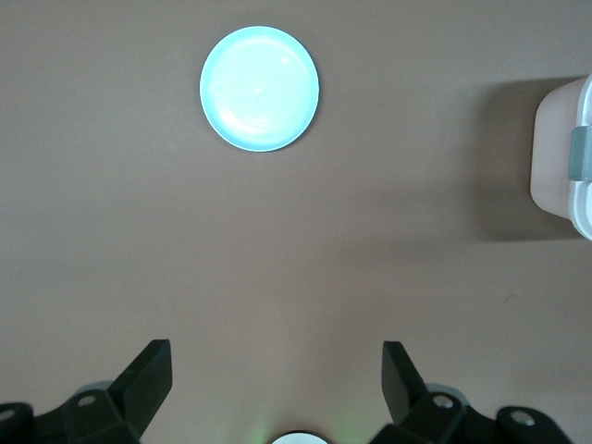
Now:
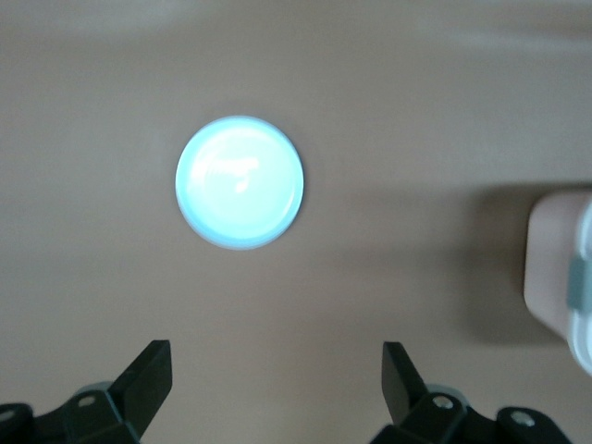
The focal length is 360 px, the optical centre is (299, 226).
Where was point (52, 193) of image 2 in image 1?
[86, 110]
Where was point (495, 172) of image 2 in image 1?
[502, 71]
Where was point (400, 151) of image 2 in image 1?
[411, 54]
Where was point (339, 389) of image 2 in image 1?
[357, 287]
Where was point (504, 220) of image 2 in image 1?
[511, 119]
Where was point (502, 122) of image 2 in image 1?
[510, 20]
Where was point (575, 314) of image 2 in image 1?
[575, 183]
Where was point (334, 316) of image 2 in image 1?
[350, 218]
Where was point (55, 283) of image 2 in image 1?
[93, 195]
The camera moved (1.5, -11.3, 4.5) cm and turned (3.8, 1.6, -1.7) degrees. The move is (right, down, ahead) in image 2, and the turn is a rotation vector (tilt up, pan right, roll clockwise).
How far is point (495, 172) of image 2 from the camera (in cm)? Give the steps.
Same point in image 1: (502, 71)
Lens distortion: small
Corrected for the turn = (502, 71) rotated by (-3.8, -1.6, 1.7) degrees = (488, 106)
Parallax in y = 106 − 172 = -66 px
Pixels from centre = 106 − 226 = -120 px
Depth = (focal length × move down − pixels from centre × move ahead) / parallax = (360 × (-11.3) − (-120) × 4.5) / (-66) = (-4068 − (-540)) / (-66) = -3528 / (-66) = 53.5 cm
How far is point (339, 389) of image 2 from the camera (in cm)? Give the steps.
Same point in image 1: (357, 287)
Lens distortion: small
Corrected for the turn = (357, 287) rotated by (-3.8, -1.6, 1.7) degrees = (345, 313)
Parallax in y = 313 − 389 = -76 px
Pixels from centre = 313 − 226 = 87 px
Depth = (focal length × move down − pixels from centre × move ahead) / parallax = (360 × (-11.3) − 87 × 4.5) / (-76) = (-4068 − 391.5) / (-76) = -4459.5 / (-76) = 58.7 cm
